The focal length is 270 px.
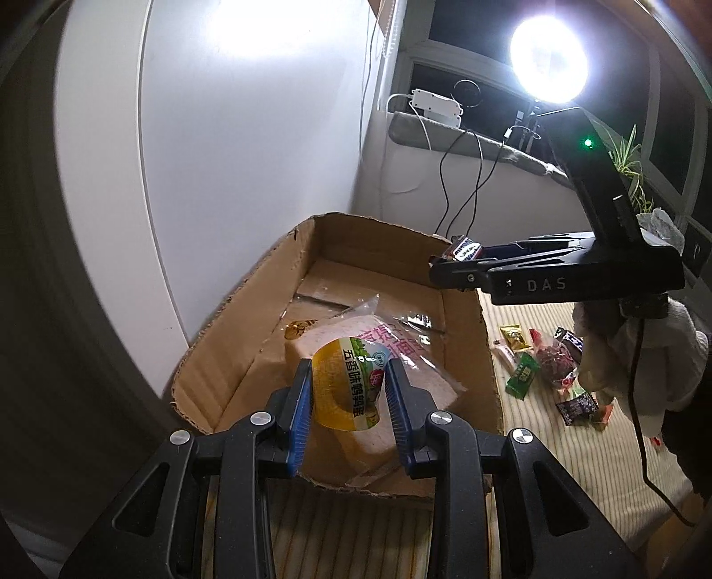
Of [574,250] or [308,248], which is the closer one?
[574,250]

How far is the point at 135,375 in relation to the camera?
0.090 metres

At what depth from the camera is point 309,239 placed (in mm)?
289

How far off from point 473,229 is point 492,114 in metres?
0.999

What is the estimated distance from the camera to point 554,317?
317 mm

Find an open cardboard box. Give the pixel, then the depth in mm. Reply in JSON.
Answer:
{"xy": [267, 290], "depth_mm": 213}

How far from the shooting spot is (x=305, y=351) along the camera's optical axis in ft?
0.573

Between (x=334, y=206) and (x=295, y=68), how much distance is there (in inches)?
12.01

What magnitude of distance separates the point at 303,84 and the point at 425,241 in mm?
205

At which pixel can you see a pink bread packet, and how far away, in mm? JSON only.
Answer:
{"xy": [401, 348], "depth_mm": 175}

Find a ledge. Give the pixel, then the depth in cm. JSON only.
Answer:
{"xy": [467, 138], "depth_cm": 52.5}

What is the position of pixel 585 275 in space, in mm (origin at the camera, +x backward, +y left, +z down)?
(-94, -111, -10)

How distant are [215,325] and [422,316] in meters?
0.200

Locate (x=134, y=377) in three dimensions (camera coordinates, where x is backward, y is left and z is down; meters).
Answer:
(-0.090, 0.097, 0.037)

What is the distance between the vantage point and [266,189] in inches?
7.75

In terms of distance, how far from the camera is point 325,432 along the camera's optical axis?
0.503ft

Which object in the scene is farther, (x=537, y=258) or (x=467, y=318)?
(x=467, y=318)

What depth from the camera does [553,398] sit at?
0.688ft

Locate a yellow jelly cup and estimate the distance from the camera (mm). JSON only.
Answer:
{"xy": [347, 388], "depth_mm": 106}

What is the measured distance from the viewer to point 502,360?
0.244m

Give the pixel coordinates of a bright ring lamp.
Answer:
[548, 60]

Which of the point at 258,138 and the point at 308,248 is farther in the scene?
the point at 308,248
